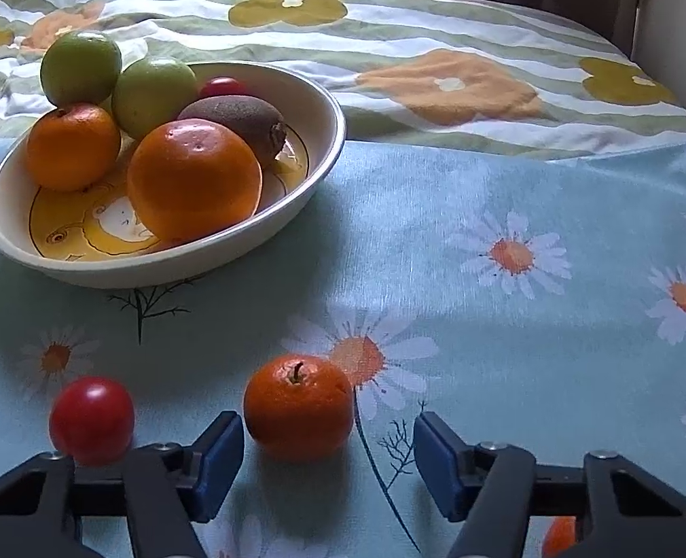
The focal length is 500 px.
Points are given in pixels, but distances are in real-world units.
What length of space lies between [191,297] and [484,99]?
25.22 inches

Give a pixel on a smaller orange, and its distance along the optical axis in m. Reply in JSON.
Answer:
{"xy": [74, 147], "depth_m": 0.244}

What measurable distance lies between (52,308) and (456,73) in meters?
0.743

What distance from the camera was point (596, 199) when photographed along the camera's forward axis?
0.274 metres

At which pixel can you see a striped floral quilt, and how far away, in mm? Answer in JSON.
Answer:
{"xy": [386, 35], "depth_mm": 902}

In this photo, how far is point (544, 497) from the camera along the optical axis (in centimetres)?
8.5

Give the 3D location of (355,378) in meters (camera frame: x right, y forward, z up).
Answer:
(0.005, 0.193, -0.038)

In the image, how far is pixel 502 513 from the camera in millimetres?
70

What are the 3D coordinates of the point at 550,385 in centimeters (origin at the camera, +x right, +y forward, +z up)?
(8.4, 19.0, -4.2)

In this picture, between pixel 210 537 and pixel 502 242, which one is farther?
pixel 502 242

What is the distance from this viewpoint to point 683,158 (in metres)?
0.311

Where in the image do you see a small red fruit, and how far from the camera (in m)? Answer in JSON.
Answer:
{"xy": [221, 87], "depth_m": 0.292}

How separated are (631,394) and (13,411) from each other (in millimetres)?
262

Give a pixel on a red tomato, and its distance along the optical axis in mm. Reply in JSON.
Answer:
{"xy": [92, 419], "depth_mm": 151}

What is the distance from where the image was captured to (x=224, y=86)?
0.960 ft

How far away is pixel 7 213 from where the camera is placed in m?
0.230

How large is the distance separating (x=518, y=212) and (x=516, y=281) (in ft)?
0.173

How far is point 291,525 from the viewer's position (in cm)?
15.3

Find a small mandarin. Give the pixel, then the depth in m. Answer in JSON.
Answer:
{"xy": [297, 408], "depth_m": 0.152}

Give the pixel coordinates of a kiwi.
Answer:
(243, 118)

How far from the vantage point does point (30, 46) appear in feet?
3.255

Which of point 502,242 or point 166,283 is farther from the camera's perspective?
point 502,242

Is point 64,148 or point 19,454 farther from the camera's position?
point 64,148
